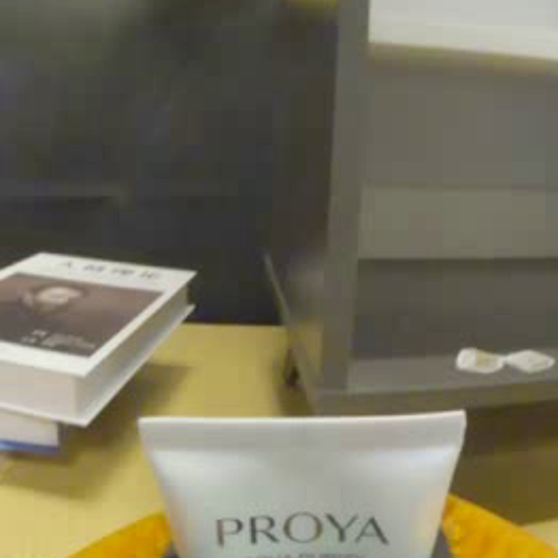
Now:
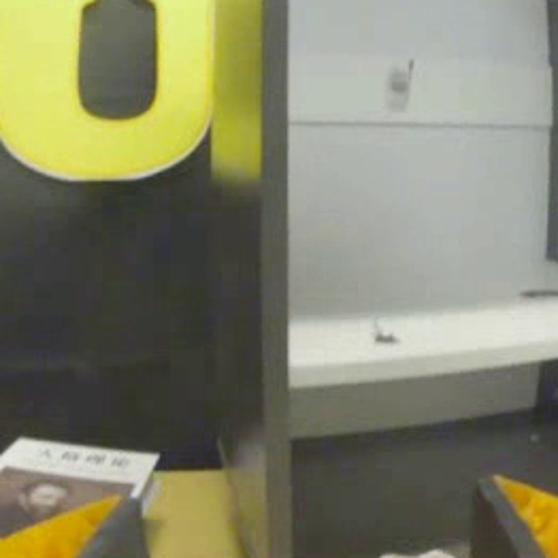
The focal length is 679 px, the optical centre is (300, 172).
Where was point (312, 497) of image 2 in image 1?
[380, 290]
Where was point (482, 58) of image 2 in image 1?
out of view
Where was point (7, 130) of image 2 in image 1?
out of view
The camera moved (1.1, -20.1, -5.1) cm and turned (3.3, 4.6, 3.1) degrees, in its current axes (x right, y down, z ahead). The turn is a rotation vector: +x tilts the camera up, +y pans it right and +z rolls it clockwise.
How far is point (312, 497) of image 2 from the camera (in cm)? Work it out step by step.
Match in image 1: (380, 290)
Lens distortion: too large to triangulate
Depth ~ 54.2 cm
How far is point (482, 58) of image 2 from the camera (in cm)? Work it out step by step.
Match in image 1: out of view, so can't triangulate
Depth ~ 72.9 cm
